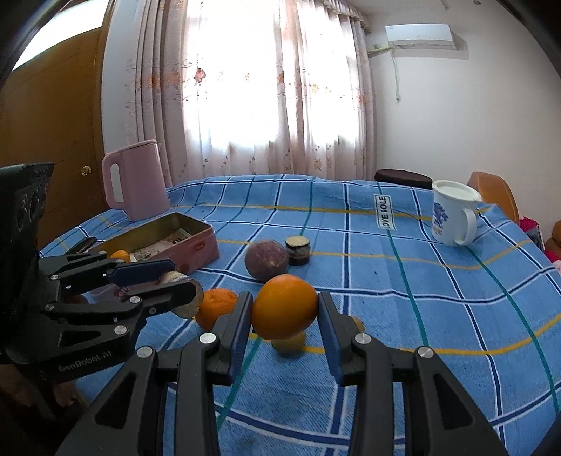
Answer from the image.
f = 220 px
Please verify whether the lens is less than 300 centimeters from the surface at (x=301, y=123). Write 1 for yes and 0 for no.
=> 1
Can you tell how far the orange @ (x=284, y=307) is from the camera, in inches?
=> 4.1 inches
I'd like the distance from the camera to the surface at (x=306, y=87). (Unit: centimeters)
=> 137.1 centimeters
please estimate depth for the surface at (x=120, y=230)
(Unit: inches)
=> 17.4 inches
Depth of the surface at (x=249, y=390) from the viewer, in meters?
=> 0.132 meters
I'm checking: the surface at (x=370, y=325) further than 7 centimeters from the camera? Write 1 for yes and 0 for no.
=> 1
